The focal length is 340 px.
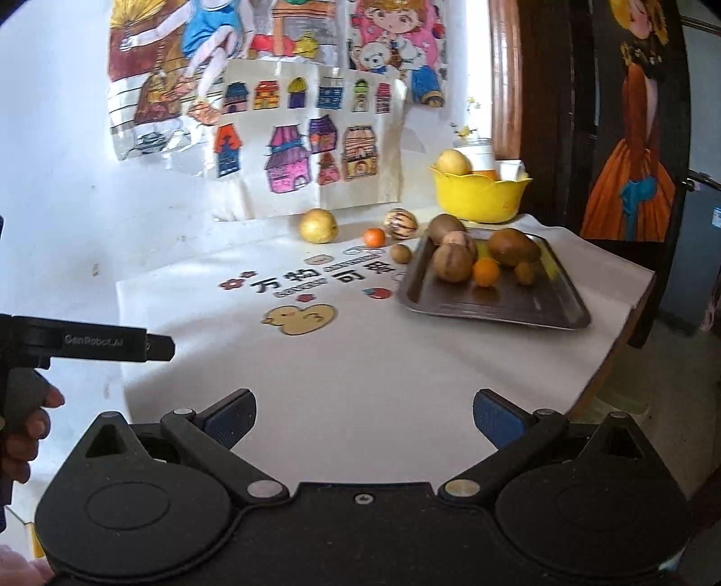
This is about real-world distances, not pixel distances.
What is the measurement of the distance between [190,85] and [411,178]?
0.465 meters

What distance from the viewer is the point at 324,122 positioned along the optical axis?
49.4cm

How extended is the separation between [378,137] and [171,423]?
61.2cm

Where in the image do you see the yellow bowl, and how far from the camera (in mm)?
(478, 196), 556 mm

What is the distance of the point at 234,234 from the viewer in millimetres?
497

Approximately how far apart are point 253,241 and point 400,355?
35.6 centimetres

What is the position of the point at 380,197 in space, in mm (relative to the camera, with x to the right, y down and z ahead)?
(31, -220, 628)

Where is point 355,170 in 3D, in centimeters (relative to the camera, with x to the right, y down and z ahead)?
(-1.6, -25.3, 56.9)

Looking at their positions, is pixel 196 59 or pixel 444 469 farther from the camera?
pixel 196 59

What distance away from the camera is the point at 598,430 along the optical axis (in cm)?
6.9

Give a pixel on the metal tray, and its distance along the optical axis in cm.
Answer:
(532,313), 31.8 cm

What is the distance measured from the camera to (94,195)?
0.338 meters

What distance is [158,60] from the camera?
30.0 centimetres

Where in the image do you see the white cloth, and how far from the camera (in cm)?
(361,361), 26.7 cm

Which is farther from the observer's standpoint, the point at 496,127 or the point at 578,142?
the point at 578,142

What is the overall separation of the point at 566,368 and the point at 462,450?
0.129m

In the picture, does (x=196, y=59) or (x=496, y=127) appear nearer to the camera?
(x=196, y=59)

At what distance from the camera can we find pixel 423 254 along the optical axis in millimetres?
441

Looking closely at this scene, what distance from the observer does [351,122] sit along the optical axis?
525 mm

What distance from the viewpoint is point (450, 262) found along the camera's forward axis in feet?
1.221
